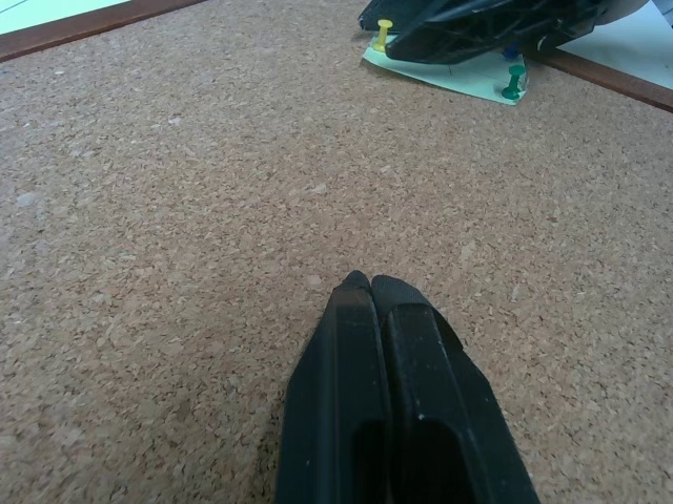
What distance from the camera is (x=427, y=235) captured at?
0.408ft

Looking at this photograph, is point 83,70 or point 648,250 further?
point 83,70

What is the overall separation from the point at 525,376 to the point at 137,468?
3.40 inches

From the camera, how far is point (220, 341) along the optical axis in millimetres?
97

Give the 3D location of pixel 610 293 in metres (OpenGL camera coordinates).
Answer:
(0.078, -0.011, -0.117)

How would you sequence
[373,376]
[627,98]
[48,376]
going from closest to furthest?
[373,376] → [48,376] → [627,98]

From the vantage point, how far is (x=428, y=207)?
132 mm

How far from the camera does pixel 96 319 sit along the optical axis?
98 millimetres

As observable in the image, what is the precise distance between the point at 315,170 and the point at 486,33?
0.345ft

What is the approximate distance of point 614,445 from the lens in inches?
3.56

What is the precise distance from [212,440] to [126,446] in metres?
0.017

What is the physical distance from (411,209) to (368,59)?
9.3 centimetres

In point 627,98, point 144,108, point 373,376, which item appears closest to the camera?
point 373,376

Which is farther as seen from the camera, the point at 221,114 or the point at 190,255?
the point at 221,114

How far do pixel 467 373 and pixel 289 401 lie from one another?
1.15 inches

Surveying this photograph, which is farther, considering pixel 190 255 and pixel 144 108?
pixel 144 108

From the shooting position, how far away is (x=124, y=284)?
0.343 ft

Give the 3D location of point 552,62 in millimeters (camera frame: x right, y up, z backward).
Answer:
(109, 98, -208)

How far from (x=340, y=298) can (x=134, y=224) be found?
0.225ft

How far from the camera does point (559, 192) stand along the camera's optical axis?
0.143 meters

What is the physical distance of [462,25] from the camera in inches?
6.77

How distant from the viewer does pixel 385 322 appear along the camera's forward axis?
3.03 inches

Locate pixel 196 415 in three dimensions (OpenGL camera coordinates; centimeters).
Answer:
(-2.9, -3.3, -8.6)
